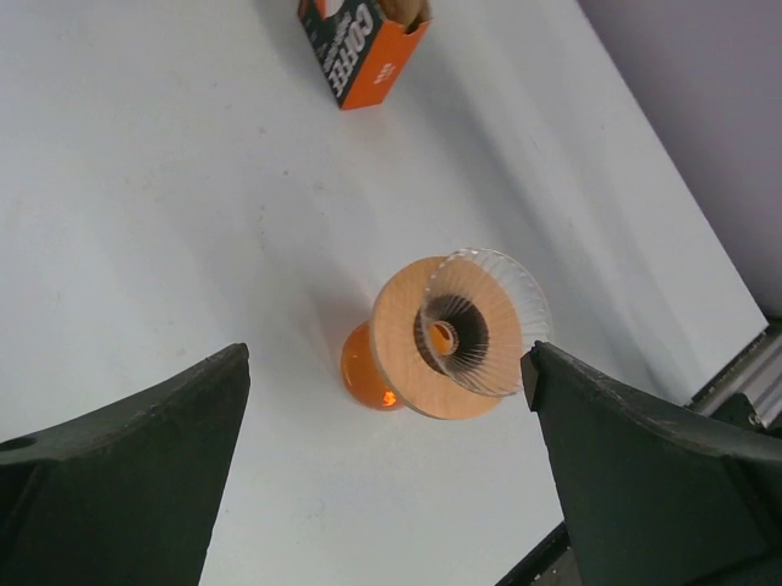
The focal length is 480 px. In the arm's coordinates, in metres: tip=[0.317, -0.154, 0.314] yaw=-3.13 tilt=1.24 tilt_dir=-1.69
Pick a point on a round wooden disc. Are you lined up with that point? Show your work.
Round wooden disc: pixel (428, 391)
Going straight down, the gripper lands at: (272, 422)
Offset right in the picture ≈ 0.087 m
Offset up in the picture ≈ 0.013 m
Picture right, in the arm's axes = (cos(yaw), sin(yaw)) = (cos(-3.13), sin(-3.13)) = (-1.000, -0.012)
Picture up, in the arm's axes = (-sin(yaw), cos(yaw)) = (0.012, -1.000)
Move = offset right · picture right + offset up · picture up = 0.087 · (-1.000, -0.012) + 0.013 · (0.012, -1.000) = (-0.087, -0.014) m
Goal = tip + move = (0.317, -0.154) + (-0.087, -0.014) = (0.230, -0.168) m
Distance to move = √((-0.087)² + (-0.014)²) = 0.088 m
Lined up (within 0.02 m)? 0.088 ≥ 0.02, so no
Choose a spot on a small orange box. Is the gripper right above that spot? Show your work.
Small orange box: pixel (362, 48)
Going straight down, the gripper lands at: (272, 422)
Offset right in the picture ≈ 0.046 m
Offset up in the picture ≈ 0.345 m
Picture right, in the arm's axes = (cos(yaw), sin(yaw)) = (cos(-3.13), sin(-3.13)) = (-1.000, -0.012)
Picture up, in the arm's axes = (-sin(yaw), cos(yaw)) = (0.012, -1.000)
Move = offset right · picture right + offset up · picture up = 0.046 · (-1.000, -0.012) + 0.345 · (0.012, -1.000) = (-0.042, -0.346) m
Goal = tip + move = (0.317, -0.154) + (-0.042, -0.346) = (0.275, -0.500) m
Distance to move = √((-0.042)² + (-0.346)²) = 0.349 m
Lined up (within 0.02 m)? 0.349 ≥ 0.02, so no
